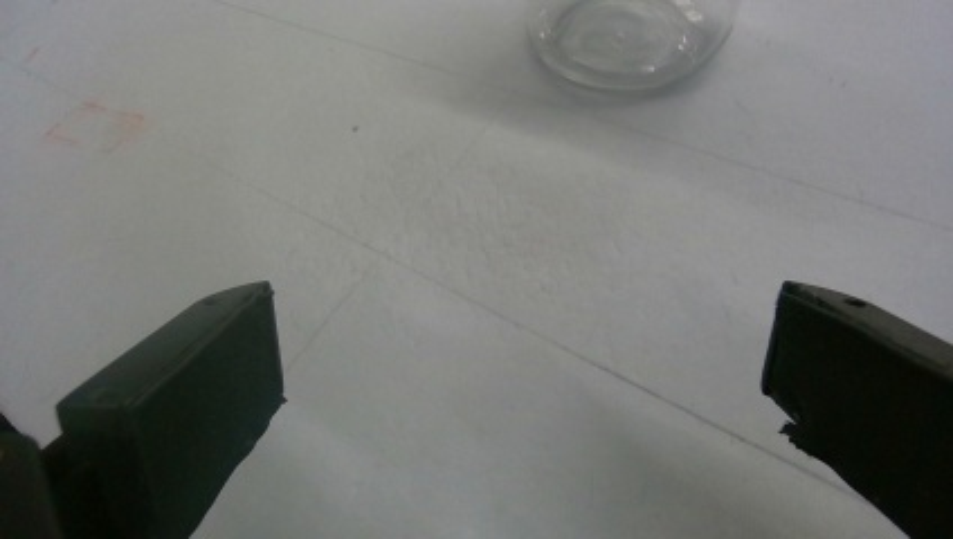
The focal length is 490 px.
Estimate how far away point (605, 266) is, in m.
0.16
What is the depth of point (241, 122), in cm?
21.8
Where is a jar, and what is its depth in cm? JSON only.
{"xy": [632, 39], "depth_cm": 21.7}
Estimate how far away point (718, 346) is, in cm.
14.1
